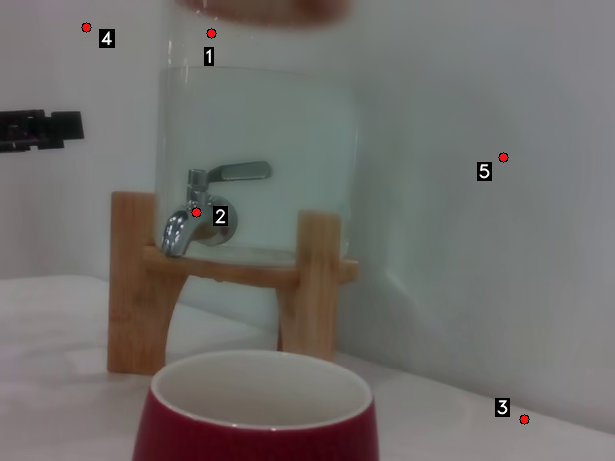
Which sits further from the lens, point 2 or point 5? Probably point 5.
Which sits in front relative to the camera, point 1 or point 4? Point 1 is in front.
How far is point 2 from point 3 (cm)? About 28.5 cm, straight-line.
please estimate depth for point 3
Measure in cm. That's 43.7 cm.
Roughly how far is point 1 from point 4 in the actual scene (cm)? I get 52.9 cm.
